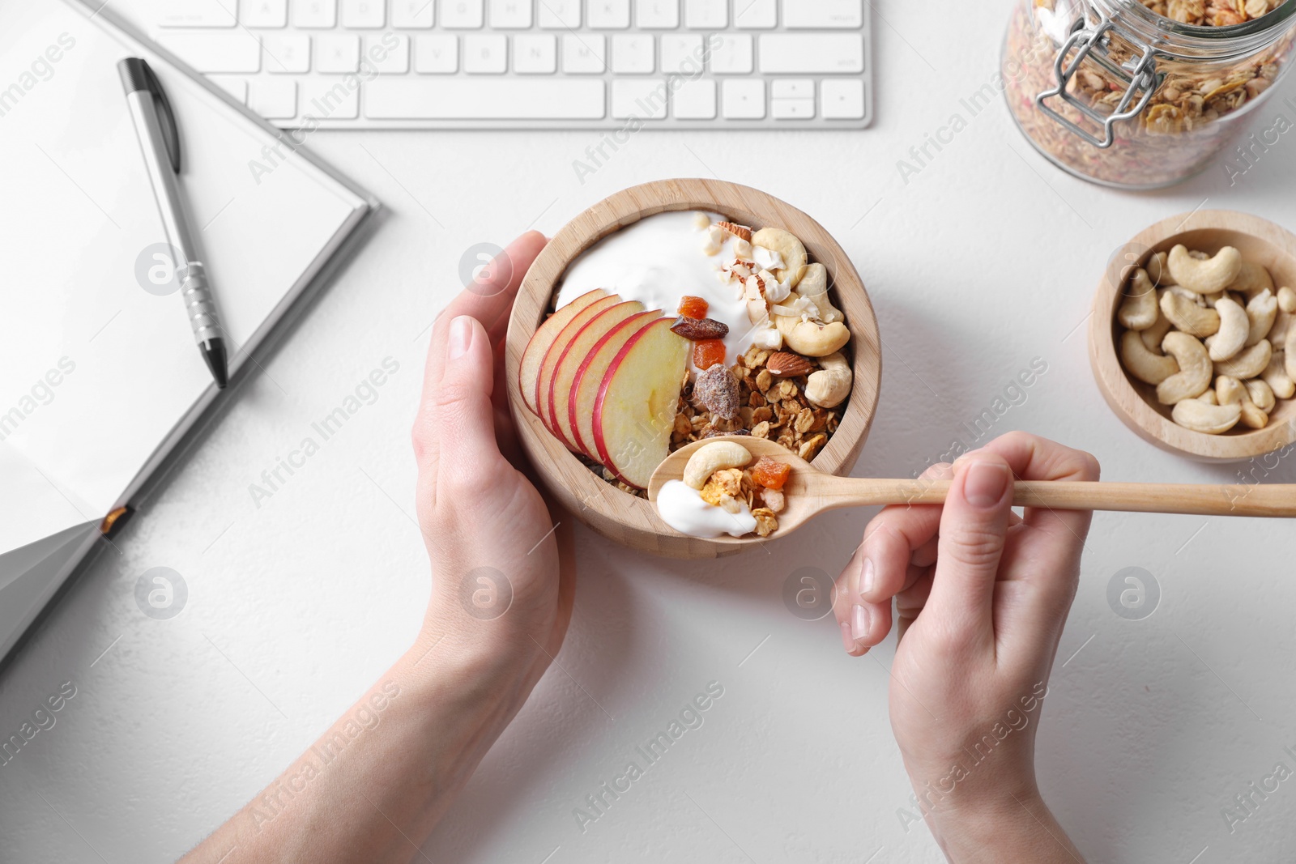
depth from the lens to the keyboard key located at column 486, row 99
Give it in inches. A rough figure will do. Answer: 19 in.
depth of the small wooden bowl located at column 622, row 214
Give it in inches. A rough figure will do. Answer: 17 in.
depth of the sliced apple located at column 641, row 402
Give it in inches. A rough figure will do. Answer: 16 in.
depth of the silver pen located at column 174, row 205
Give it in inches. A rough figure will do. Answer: 19 in.
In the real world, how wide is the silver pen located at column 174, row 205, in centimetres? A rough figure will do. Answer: The silver pen located at column 174, row 205: about 1 cm.
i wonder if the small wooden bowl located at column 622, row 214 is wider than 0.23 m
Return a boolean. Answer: False
